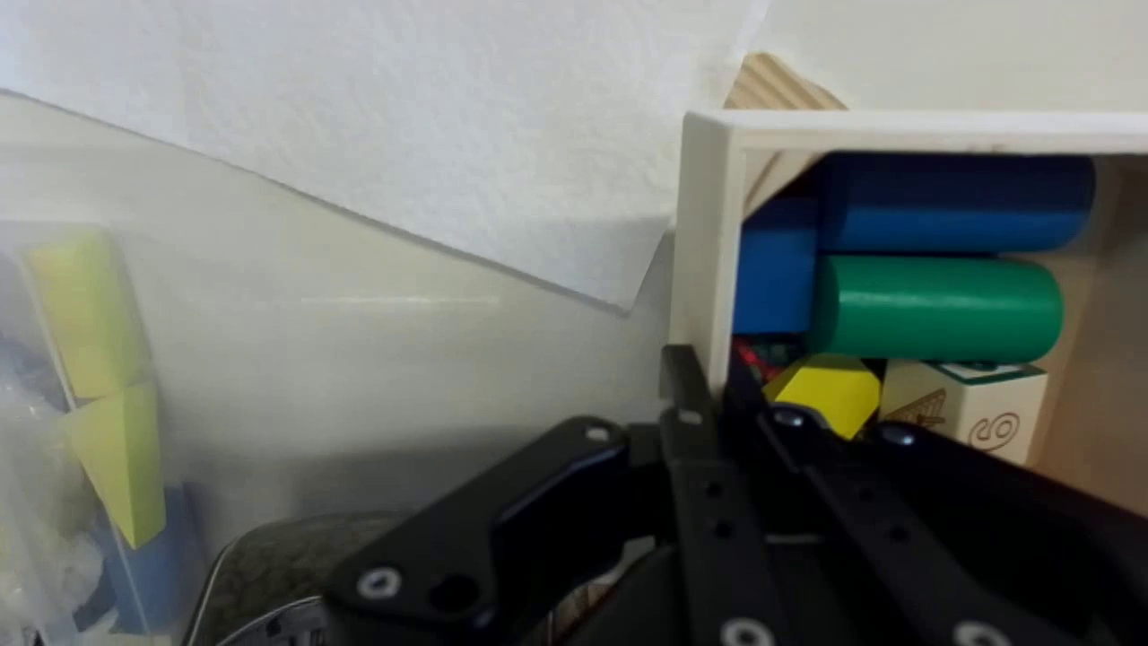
Width of the green cylinder at x=942, y=309 please. Tell me briefly.
=> About 1.1in.
Actual length of the green cylinder at x=942, y=309, please. Answer in a sentence.
=> My estimate is 2.4in.
Depth estimate for the green cylinder at x=942, y=309, please. Answer in a sentence.
=> It's 6.6in away.
